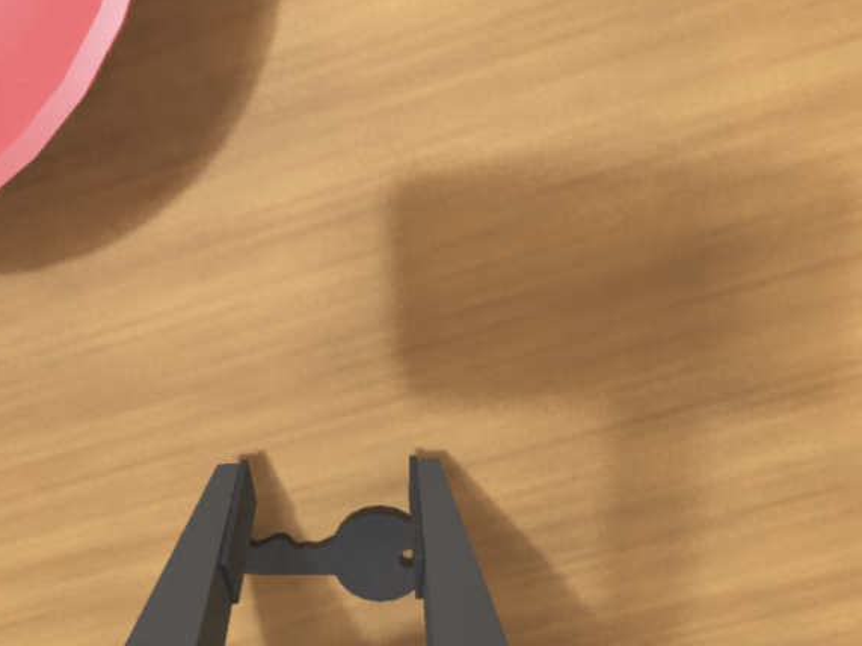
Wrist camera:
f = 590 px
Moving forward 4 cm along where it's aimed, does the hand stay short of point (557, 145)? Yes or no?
no
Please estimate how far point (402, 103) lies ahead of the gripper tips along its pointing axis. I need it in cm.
3.0 cm
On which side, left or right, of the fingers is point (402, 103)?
right
